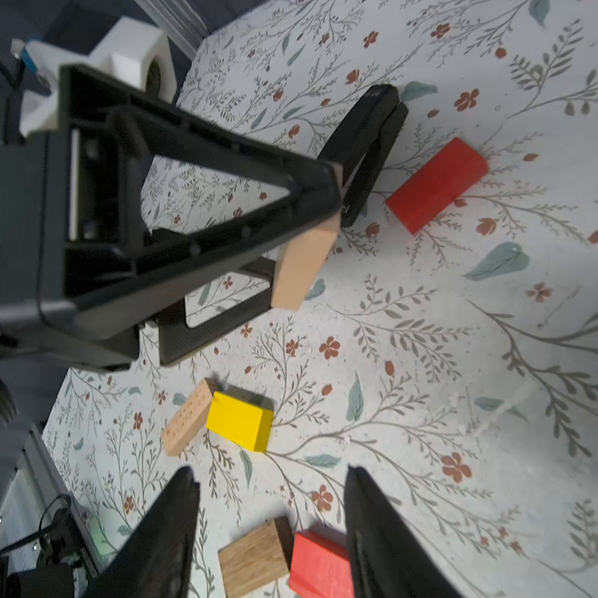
1. Quick check: fingertips to the wood block located at column 255, row 556, along the approach axis, how far? Reply in plain English.
The wood block located at column 255, row 556: 65 millimetres.
2. how far forward must the claw go to be level with the red block located at column 320, row 566
Reply in plain English.
The red block located at column 320, row 566 is 48 millimetres ahead.
3. sideways + vertical offset from gripper axis to the wood block located at column 255, row 556
Reply in plain English.
Correction is 13 millimetres left and 160 millimetres down.
4. From the hand camera, give the red block located at column 320, row 566's vertical offset from the gripper centerline. Reply in plain English.
Offset is 136 millimetres down.
